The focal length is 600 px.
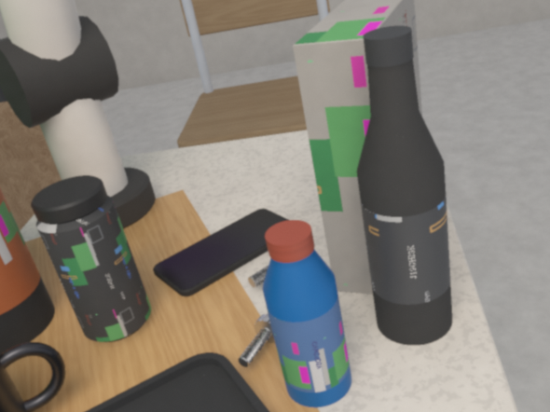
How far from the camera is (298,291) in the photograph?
1.235ft

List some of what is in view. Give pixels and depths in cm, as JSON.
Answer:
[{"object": "bottle", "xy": [305, 317], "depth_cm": 38.2}, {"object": "jar", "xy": [91, 257], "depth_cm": 48.2}, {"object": "mug", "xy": [4, 394], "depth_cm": 41.2}, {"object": "phone", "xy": [217, 254], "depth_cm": 60.8}]

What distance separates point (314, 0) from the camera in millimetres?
1707

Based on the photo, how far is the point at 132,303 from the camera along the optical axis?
0.518 metres

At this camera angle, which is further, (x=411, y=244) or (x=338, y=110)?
(x=338, y=110)

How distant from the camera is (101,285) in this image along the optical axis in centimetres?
49.5

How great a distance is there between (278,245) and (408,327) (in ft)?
0.471

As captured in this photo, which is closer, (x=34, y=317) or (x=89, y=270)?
(x=89, y=270)

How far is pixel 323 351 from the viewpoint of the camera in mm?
398

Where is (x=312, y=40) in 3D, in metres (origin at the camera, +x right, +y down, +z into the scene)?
(0.027, -0.118, 0.429)

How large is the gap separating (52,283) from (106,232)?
188 millimetres

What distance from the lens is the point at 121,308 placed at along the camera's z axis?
1.676ft

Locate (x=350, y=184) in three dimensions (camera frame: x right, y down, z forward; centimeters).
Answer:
(5.9, -1.7, 47.1)

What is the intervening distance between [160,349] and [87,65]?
0.320 metres

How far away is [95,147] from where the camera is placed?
0.686 metres

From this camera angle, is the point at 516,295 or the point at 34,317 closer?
the point at 34,317

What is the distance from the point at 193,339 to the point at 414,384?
7.46 inches

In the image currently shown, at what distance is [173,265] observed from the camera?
60.5 centimetres
